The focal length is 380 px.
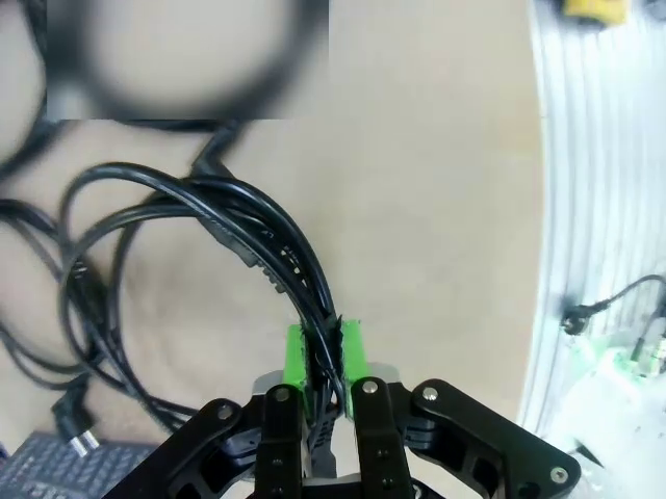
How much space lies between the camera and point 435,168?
21.9 centimetres

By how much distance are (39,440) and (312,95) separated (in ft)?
1.366

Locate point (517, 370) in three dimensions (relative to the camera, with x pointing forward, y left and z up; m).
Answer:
(0.273, -0.149, -0.094)

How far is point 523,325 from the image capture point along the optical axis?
259 millimetres

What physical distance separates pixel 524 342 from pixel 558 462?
0.217 m

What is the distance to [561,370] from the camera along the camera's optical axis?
0.454 m

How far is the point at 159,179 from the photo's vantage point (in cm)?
12.0

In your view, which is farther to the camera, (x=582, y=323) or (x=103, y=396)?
(x=582, y=323)

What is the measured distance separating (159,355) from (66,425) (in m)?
0.126

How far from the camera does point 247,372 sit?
260mm

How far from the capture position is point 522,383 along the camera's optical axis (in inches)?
10.95

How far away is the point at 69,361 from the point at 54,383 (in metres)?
0.025

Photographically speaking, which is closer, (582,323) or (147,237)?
(147,237)

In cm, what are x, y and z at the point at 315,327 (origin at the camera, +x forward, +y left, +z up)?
(13.8, 0.7, -2.7)

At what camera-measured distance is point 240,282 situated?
0.237 m

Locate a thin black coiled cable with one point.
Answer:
(234, 213)

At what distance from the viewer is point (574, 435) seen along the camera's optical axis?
445 millimetres

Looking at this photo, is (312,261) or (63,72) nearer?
(312,261)
